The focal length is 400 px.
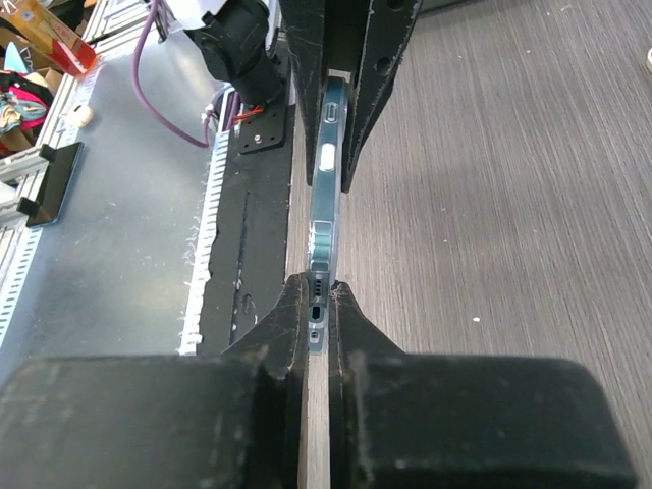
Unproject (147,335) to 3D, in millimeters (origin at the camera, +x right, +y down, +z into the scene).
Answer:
(-215, 109, 474)

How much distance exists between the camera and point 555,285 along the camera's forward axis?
328mm

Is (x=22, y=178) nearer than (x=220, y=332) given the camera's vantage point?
No

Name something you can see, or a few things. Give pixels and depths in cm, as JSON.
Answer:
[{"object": "yellow-and-red packet", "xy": [49, 39], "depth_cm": 75.4}]

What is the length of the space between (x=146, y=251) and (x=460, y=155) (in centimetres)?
41.4

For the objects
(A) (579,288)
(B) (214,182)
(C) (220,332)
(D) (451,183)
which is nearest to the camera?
(A) (579,288)

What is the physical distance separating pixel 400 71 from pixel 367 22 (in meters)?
0.33

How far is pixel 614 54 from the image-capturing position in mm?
392

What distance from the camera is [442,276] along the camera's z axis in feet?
1.21

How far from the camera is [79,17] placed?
1.27 m

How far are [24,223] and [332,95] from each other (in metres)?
0.70

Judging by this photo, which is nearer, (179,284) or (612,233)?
(612,233)

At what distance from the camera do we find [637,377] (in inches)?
11.16

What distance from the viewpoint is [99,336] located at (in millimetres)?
503

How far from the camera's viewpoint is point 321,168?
0.17 meters

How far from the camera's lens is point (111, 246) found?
567 mm

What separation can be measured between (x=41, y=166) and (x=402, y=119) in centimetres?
66.7

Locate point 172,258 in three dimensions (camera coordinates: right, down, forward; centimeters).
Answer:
(-19.8, 1.8, 51.0)
